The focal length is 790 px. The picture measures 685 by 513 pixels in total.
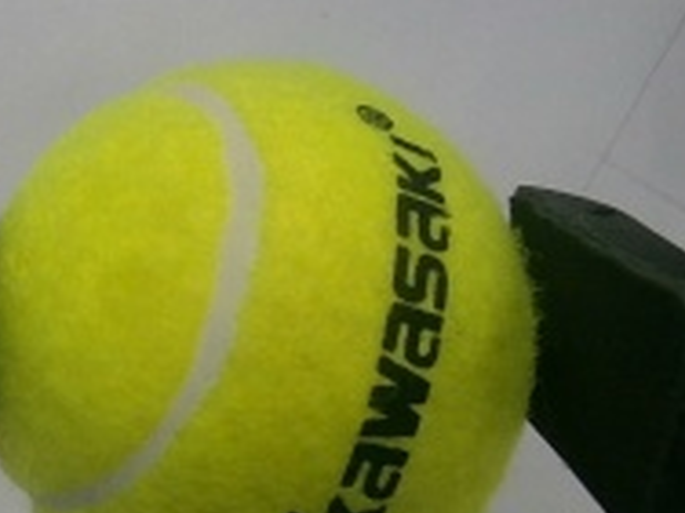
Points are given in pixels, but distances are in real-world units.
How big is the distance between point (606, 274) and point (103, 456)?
60 mm

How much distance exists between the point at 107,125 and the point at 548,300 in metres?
0.059

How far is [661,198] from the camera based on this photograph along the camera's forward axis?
0.225 m

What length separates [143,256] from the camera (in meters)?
0.083

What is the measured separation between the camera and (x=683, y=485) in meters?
0.087

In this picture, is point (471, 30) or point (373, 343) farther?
point (471, 30)

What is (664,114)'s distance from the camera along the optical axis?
0.775 feet

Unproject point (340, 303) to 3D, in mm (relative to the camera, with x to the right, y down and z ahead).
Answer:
(-1, 5, 83)

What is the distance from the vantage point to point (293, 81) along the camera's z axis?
99 mm

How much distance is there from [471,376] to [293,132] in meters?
0.033

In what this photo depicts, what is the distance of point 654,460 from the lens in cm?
8.8

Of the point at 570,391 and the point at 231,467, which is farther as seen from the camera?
the point at 570,391

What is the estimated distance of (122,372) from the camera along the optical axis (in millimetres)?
82

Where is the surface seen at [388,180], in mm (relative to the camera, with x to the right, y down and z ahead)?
(5, -8, 91)

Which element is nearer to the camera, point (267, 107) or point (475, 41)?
point (267, 107)

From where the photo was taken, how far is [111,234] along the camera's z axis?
8.5 cm

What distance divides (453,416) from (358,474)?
0.040ft

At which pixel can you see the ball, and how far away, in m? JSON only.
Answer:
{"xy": [256, 343], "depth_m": 0.080}
